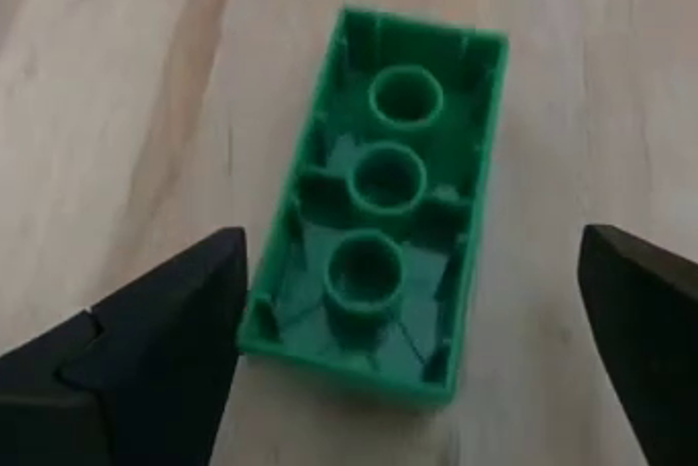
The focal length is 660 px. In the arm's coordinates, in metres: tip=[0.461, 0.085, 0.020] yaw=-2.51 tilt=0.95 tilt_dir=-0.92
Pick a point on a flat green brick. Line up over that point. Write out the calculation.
Flat green brick: pixel (382, 207)
Spot straight below the gripper: (411, 250)
Error right in the picture ≈ -0.005 m
Error up in the picture ≈ 0.007 m
Picture right, in the arm's axes = (cos(yaw), sin(yaw)) = (cos(-2.51), sin(-2.51)) = (-0.807, -0.590)
Picture up, in the arm's axes = (-sin(yaw), cos(yaw)) = (0.590, -0.807)
Move = error right × picture right + error up × picture up = -0.005 × (-0.807, -0.590) + 0.007 × (0.590, -0.807) = (0.008, -0.003) m
New position = tip + move = (0.461, 0.085) + (0.008, -0.003) = (0.469, 0.082) m
Length of the move = √(0.008² + (-0.003)²) = 0.009 m
Already lined up (within 0.02 m)? 0.009 < 0.02, so yes
